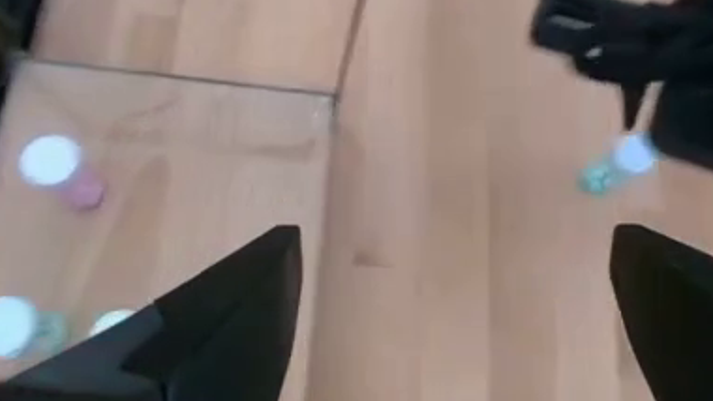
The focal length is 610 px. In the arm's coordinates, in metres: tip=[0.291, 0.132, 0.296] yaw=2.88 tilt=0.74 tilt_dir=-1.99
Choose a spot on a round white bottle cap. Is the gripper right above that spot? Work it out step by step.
Round white bottle cap: at (635, 160)
Going straight down, the gripper lands at: (343, 353)
Error right in the image ≈ 0.186 m
Error up in the image ≈ 0.121 m
Image right, in the arm's axes = (cos(yaw), sin(yaw)) = (cos(2.88), sin(2.88)) = (-0.966, 0.259)
Image up, in the arm's axes = (-sin(yaw), cos(yaw)) = (-0.259, -0.966)
Move = error right × image right + error up × image up = 0.186 × (-0.966, 0.259) + 0.121 × (-0.259, -0.966) = (-0.211, -0.069) m
Goal = tip + move = (0.291, 0.132) + (-0.211, -0.069) = (0.080, 0.063) m
Length of the move = √((-0.211)² + (-0.069)²) = 0.222 m
Lined up (within 0.02 m)? 0.222 ≥ 0.02, so no
